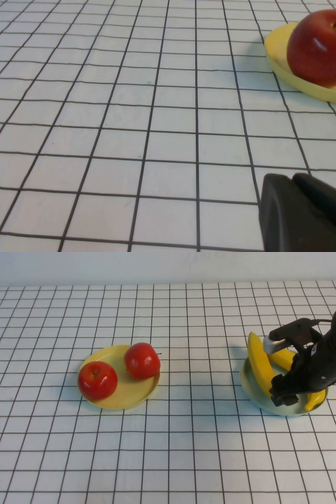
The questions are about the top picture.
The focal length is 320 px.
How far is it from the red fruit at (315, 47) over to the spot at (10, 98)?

Roughly 0.331 meters

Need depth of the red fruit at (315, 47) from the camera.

Roughly 0.320 meters

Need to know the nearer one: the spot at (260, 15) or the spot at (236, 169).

The spot at (236, 169)

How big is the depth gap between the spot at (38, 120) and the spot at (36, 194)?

Roughly 0.068 meters

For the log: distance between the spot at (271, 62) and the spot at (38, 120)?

Roughly 0.273 meters

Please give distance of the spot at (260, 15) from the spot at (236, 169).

Roughly 0.335 meters

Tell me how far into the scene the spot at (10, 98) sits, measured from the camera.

Roughly 0.360 meters

